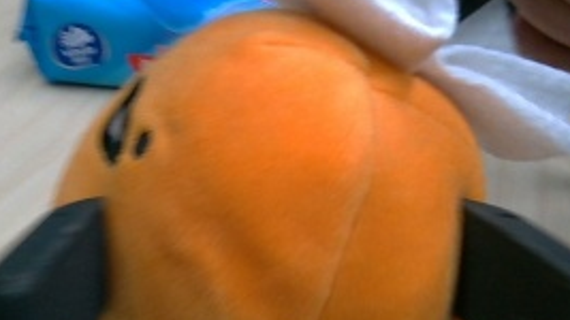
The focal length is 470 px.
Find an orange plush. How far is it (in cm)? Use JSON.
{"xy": [276, 158], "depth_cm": 7.7}
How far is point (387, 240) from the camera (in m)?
0.08
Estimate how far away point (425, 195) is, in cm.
8.4
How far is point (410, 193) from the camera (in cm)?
8.3
